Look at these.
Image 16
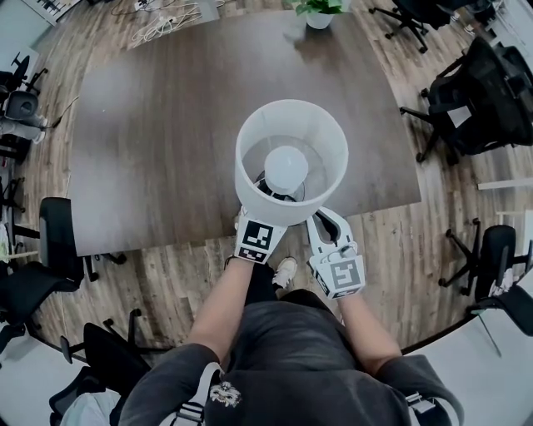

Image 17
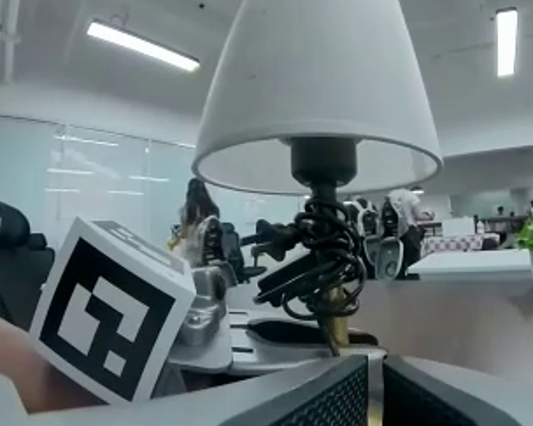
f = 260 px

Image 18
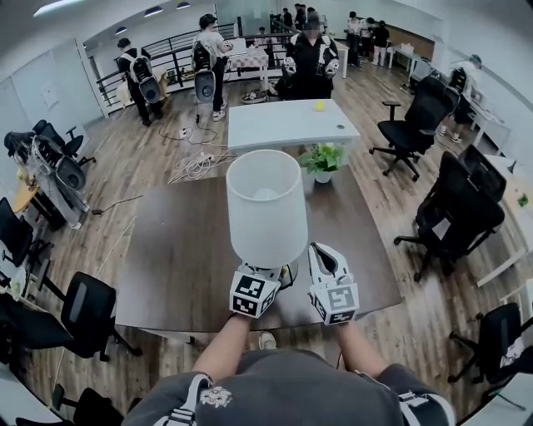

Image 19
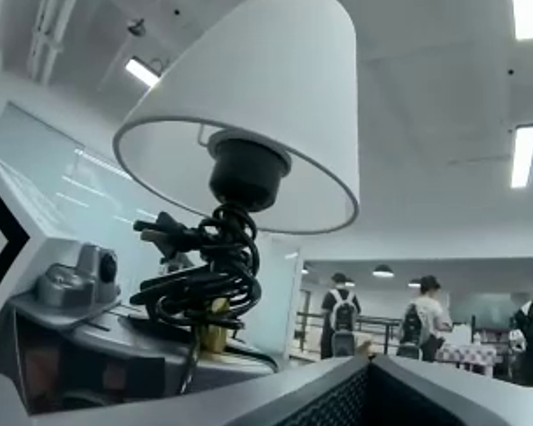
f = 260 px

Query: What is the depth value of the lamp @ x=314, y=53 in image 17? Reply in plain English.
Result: Looking through the camera, the lamp @ x=314, y=53 in image 17 is about 0.4ft away.
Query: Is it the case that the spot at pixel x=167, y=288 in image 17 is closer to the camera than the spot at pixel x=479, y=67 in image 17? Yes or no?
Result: yes
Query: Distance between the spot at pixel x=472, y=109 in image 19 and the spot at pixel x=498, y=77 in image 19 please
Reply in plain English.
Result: The vector from the spot at pixel x=472, y=109 in image 19 to the spot at pixel x=498, y=77 in image 19 has a length of 1.8ft.
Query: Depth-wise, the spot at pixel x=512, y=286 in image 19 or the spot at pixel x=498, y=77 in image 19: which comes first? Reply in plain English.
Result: Between the spot at pixel x=512, y=286 in image 19 and the spot at pixel x=498, y=77 in image 19, the one more in the foreground is the spot at pixel x=498, y=77 in image 19.
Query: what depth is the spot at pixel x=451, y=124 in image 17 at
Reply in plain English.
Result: The distance between the camera and the spot at pixel x=451, y=124 in image 17 comes out to 11.3ft.
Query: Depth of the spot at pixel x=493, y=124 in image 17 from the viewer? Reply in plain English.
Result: Looking through the camera, the spot at pixel x=493, y=124 in image 17 is about 9.7ft away.
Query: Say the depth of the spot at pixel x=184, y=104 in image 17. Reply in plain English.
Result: The camera sees the spot at pixel x=184, y=104 in image 17 at a depth of 13.4ft.
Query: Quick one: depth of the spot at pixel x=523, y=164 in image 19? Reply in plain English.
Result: Looking through the camera, the spot at pixel x=523, y=164 in image 19 is about 5.9ft away.
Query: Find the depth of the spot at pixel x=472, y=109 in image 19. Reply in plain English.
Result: The distance between the lens and the spot at pixel x=472, y=109 in image 19 is 7.7ft.
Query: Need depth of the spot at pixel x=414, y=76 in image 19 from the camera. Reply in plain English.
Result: The camera sees the spot at pixel x=414, y=76 in image 19 at a depth of 7.7ft.
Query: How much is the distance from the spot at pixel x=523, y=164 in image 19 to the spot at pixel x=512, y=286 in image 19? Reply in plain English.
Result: Between the spot at pixel x=523, y=164 in image 19 and the spot at pixel x=512, y=286 in image 19, the distance is 9.8ft.
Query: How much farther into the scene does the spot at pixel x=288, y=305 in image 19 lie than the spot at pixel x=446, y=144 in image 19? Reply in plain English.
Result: How much farther the spot at pixel x=288, y=305 in image 19 is than the spot at pixel x=446, y=144 in image 19 from the camera: 6.6ft.
